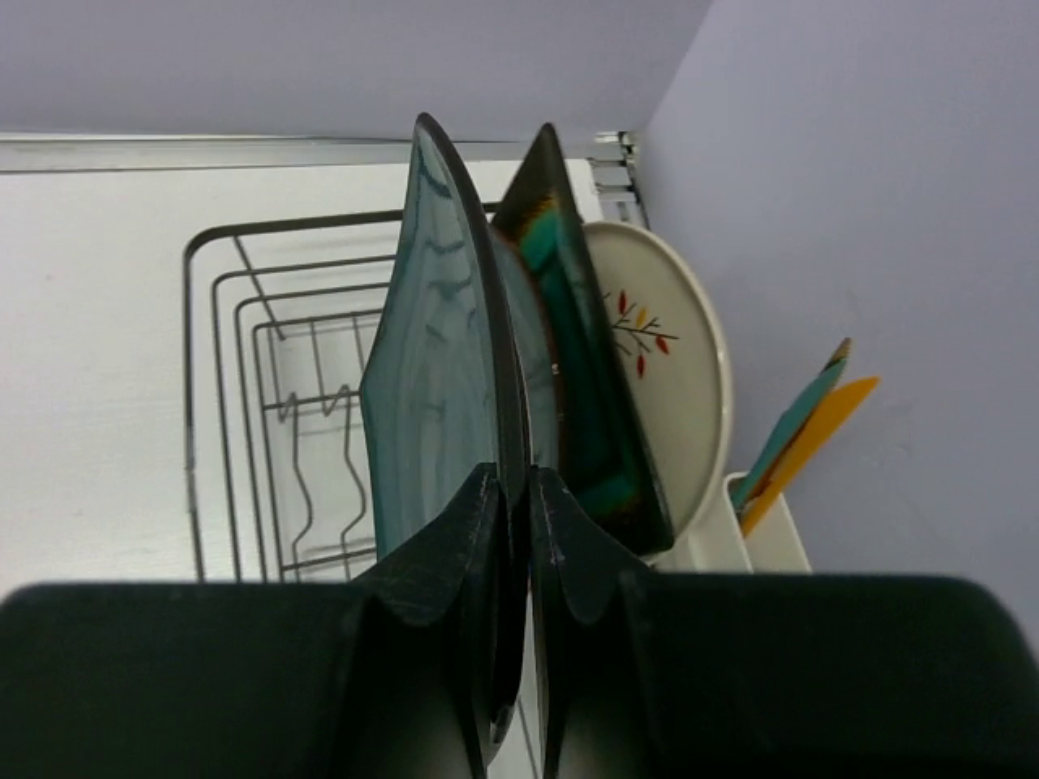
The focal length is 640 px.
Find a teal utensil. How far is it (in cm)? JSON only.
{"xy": [788, 429], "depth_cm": 33.0}
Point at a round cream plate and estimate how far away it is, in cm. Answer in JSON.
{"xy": [669, 365], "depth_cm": 33.7}
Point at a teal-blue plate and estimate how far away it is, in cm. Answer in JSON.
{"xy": [437, 365], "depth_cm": 19.6}
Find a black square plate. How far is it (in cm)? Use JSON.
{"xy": [590, 390], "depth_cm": 30.0}
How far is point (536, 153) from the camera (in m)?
0.320
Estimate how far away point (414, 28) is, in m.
0.473
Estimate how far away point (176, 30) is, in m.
0.443
